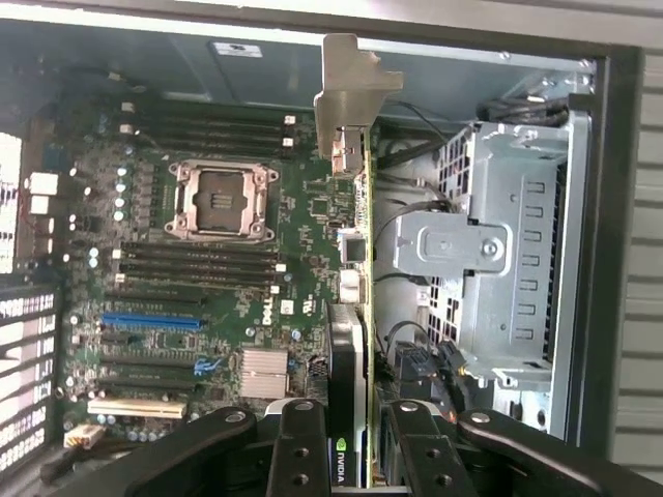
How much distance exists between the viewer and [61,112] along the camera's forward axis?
1.230 ft

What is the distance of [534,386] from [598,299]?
6.7 cm

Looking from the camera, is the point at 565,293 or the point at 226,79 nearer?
the point at 565,293

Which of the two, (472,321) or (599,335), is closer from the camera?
(599,335)

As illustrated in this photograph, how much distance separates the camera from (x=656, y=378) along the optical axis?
1.342 ft

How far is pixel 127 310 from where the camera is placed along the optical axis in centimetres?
38.0

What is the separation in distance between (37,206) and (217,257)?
15.7 cm

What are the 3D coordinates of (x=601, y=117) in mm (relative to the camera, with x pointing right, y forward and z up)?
(165, 246, 83)

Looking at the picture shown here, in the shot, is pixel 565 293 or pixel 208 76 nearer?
pixel 565 293

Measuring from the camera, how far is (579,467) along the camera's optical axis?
81mm

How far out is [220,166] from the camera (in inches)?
15.03

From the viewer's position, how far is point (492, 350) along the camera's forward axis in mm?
312

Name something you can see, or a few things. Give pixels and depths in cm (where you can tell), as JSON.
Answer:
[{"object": "metal drive cage", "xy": [507, 250], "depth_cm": 31.3}, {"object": "gpu", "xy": [363, 301]}, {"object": "green motherboard", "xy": [311, 207], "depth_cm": 38.8}]

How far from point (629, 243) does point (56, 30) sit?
383 mm

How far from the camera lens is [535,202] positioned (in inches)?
12.31

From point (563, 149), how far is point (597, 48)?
62mm

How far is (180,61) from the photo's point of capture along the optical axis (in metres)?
0.303

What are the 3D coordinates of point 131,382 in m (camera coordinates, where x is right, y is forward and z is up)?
(-0.188, 0.380, -0.122)
